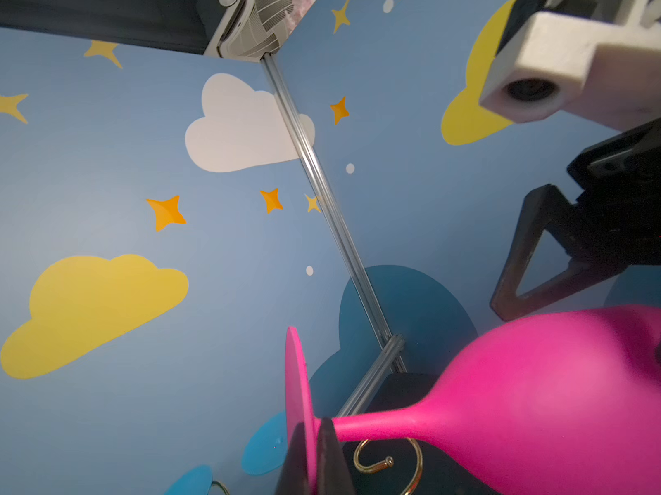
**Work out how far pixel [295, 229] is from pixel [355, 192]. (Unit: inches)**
7.7 inches

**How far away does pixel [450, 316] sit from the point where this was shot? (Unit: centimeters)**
74.8 centimeters

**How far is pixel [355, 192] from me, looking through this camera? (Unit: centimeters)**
78.2 centimeters

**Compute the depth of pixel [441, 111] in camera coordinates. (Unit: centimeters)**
61.6 centimeters

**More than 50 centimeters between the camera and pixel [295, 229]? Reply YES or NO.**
YES

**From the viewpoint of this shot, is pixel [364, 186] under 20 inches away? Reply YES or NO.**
NO

